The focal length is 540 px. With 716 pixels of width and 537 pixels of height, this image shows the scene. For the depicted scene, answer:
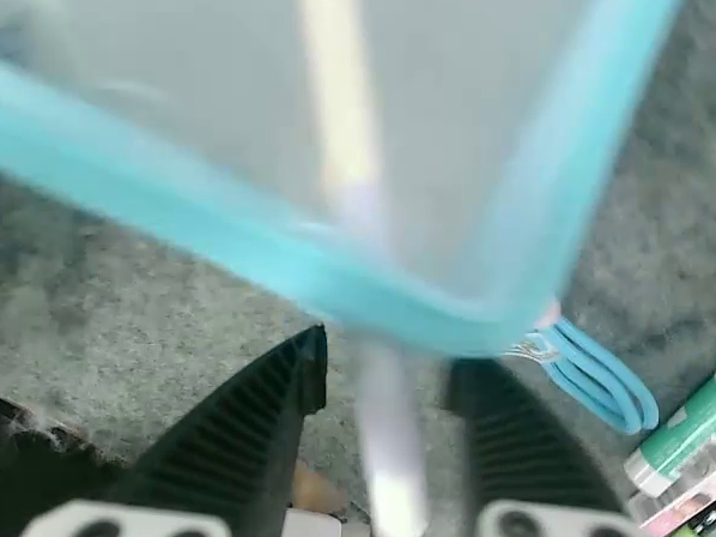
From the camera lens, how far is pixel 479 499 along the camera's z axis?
8.3cm

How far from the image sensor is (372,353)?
12.4 centimetres

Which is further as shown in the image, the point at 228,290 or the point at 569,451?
the point at 228,290

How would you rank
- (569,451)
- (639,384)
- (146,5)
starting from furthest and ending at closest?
1. (639,384)
2. (146,5)
3. (569,451)

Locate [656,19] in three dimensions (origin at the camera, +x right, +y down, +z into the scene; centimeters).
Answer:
(9.8, -8.2, 17.4)

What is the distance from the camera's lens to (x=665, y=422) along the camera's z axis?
24.6 centimetres

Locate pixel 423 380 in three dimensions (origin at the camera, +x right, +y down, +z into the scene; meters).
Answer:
(0.030, 0.051, 0.245)

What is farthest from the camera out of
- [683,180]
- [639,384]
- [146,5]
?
[639,384]

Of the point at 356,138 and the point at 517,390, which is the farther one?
the point at 356,138

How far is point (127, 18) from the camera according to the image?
169 millimetres

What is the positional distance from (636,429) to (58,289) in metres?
0.259

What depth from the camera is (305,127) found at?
0.175 metres

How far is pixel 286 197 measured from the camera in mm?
183

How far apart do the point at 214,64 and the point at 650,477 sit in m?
0.252

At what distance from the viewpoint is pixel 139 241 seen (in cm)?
21.8

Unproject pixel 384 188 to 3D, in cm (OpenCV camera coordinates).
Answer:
(0.9, -2.7, 18.0)

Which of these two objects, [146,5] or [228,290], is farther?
[228,290]

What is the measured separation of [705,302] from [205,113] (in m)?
0.208

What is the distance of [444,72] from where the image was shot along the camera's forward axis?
17.9 cm

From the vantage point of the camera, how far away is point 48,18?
0.176 metres

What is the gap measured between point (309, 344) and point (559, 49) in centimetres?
13.4

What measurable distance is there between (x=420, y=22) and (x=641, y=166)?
3.83 inches

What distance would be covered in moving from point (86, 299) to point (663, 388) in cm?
25.4
